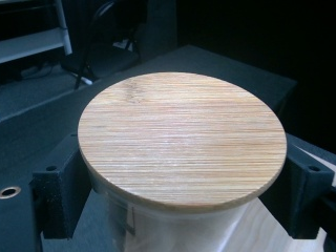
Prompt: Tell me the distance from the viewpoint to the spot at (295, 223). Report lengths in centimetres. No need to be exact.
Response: About 8 centimetres.

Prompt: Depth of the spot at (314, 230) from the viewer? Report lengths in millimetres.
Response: About 80 millimetres.

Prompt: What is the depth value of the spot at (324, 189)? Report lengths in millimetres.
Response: About 74 millimetres.

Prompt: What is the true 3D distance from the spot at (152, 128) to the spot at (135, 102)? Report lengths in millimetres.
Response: About 16 millimetres.

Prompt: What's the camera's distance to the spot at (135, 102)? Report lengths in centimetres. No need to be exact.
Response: About 9 centimetres.

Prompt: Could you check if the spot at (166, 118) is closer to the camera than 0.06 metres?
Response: No.

